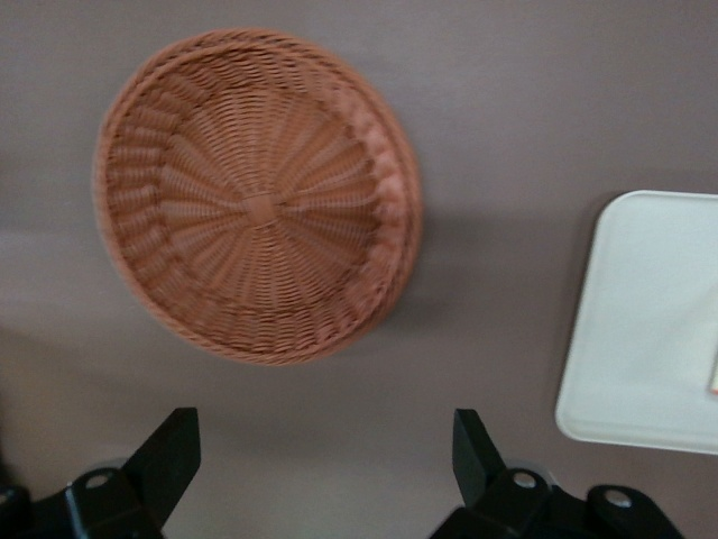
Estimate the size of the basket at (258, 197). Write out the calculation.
Real size ≈ 28.7 cm
Edges: (258, 30), (258, 363)
Size in pixels = 363 - 30 = 333 px
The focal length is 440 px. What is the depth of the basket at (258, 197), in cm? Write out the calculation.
Distance = focal length × real size / size in pixels = 440 × 28.7 / 333 = 37.9 cm
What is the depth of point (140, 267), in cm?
41.6
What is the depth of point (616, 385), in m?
0.454
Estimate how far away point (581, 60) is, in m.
0.370
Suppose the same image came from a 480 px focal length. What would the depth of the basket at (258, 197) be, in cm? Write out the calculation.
Distance = focal length × real size / size in pixels = 480 × 28.7 / 333 = 41.4 cm
